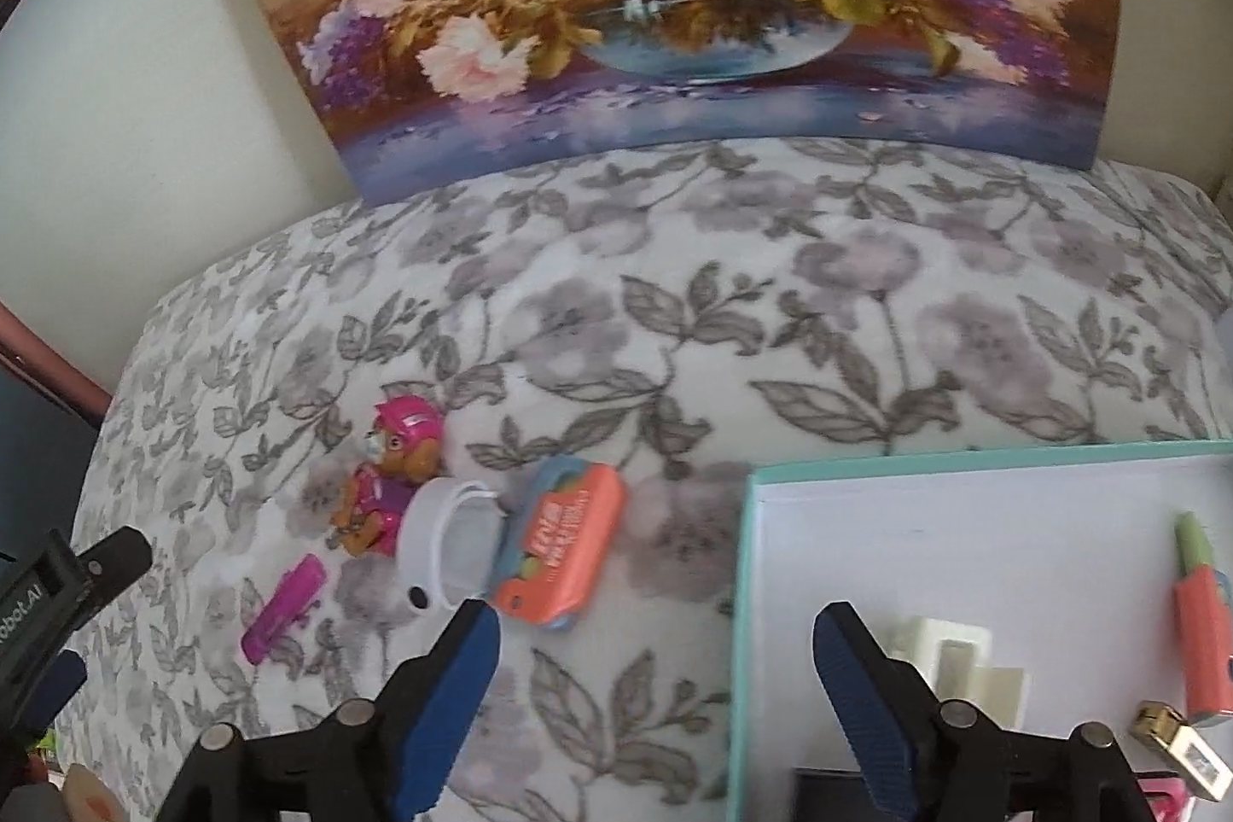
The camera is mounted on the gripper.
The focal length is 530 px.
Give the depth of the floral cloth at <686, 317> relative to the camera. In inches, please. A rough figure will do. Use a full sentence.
In this image, the depth of the floral cloth at <686, 317> is roughly 10 in.

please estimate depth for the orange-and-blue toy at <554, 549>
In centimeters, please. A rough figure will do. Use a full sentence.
From where the picture was taken, the orange-and-blue toy at <554, 549> is about 20 cm away.

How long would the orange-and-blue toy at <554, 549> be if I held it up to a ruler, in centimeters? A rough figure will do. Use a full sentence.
The physical length of the orange-and-blue toy at <554, 549> comes to roughly 7 cm.

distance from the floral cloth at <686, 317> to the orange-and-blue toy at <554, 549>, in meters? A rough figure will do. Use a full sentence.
The orange-and-blue toy at <554, 549> lies at a distance from the floral cloth at <686, 317> of about 0.13 m.

